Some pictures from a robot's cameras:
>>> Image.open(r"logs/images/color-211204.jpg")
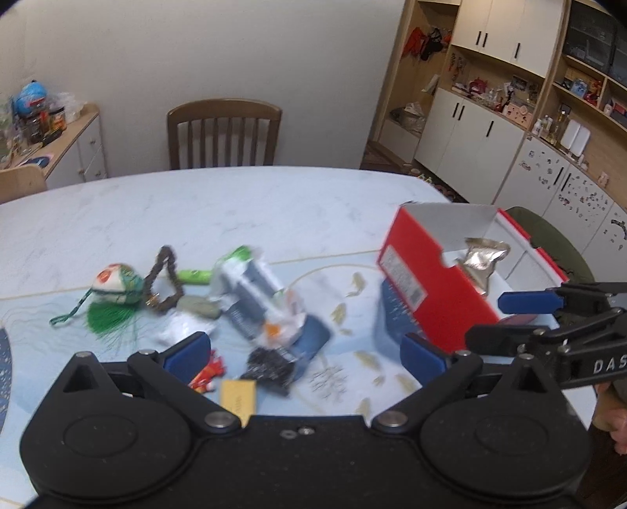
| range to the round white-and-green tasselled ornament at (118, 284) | 28 centimeters |
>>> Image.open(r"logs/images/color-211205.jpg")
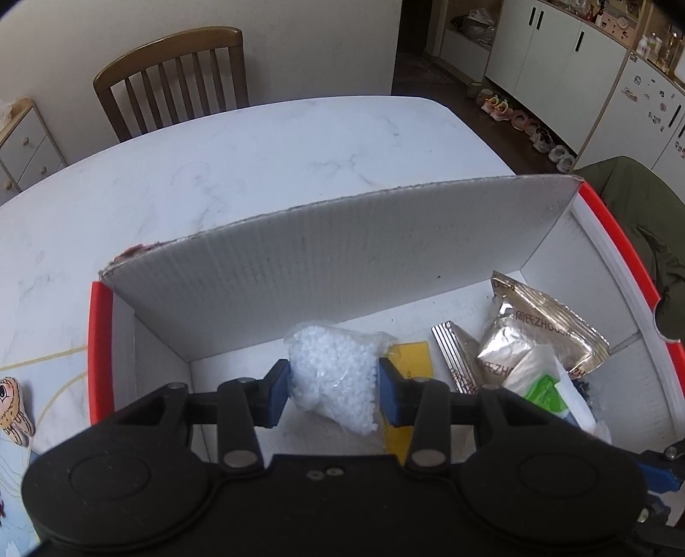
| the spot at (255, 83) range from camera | 88 centimeters |
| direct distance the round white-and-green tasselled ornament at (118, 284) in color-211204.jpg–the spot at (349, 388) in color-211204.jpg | 28 centimeters |
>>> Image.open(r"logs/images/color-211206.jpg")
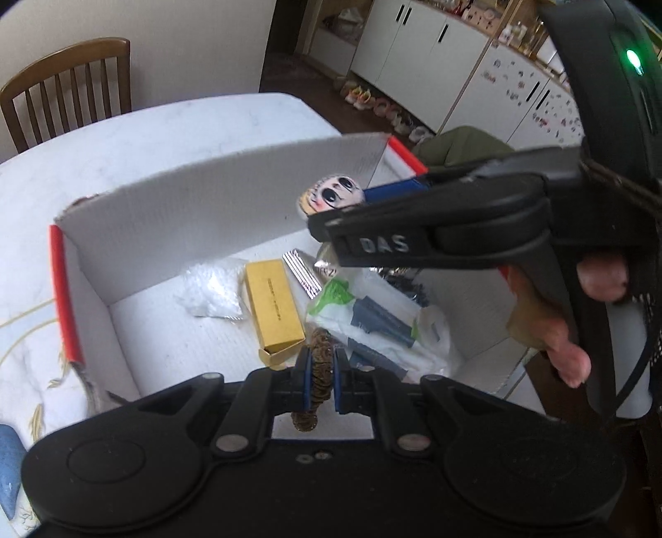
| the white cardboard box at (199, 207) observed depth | 20 centimeters |
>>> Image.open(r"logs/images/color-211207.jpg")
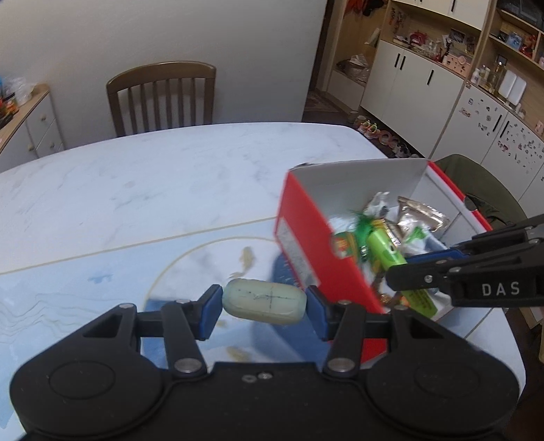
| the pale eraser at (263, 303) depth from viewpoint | 15 centimeters |
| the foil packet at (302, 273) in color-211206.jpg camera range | 26 centimeters |
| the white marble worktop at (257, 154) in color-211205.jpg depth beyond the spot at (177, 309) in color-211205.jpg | 16 centimeters |
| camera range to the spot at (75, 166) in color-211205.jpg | 32 centimeters |
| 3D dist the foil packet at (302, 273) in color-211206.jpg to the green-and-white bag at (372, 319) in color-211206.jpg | 8 centimeters |
